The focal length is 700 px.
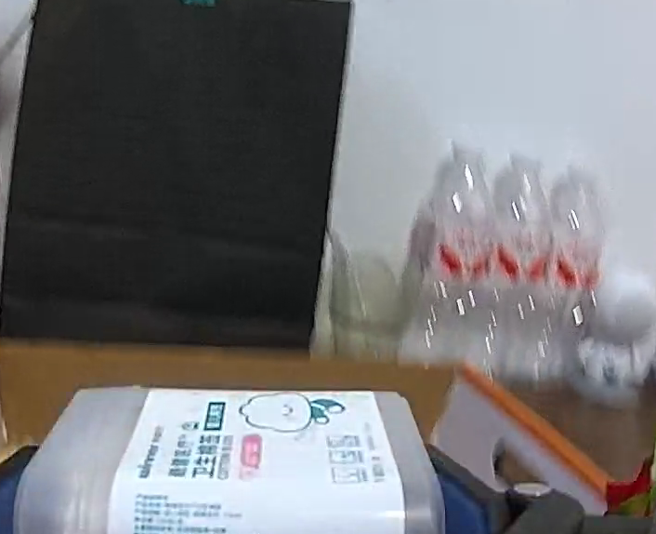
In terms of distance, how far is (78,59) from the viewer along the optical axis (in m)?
0.496

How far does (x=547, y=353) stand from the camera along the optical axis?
70.7cm

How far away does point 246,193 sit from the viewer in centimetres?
53.6

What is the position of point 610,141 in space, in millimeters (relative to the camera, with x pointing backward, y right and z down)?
(-704, 311, -135)

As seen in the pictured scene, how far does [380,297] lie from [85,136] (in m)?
0.316

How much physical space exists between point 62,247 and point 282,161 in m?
0.185

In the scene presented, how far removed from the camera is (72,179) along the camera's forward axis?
1.673 ft

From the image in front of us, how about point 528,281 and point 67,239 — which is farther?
point 528,281

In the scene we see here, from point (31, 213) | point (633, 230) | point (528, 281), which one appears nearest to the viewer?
point (31, 213)

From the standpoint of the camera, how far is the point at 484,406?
46.1cm

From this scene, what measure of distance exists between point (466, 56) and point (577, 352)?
32.8cm

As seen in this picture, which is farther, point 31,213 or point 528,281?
point 528,281

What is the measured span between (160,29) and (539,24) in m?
0.386

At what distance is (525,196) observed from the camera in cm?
66.3

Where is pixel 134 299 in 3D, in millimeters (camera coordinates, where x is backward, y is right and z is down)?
(-538, -154, 25)

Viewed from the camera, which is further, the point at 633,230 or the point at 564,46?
the point at 633,230

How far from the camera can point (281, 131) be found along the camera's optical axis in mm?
529

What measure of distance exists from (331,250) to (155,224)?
19.2 centimetres

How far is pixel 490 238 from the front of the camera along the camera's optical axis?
2.121 ft

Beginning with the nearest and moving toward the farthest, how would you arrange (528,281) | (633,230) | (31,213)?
(31,213), (528,281), (633,230)

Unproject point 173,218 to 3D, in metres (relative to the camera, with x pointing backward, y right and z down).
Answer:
(-0.532, -0.120, -0.038)

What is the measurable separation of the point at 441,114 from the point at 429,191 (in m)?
0.076

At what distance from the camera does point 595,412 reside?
0.651 meters
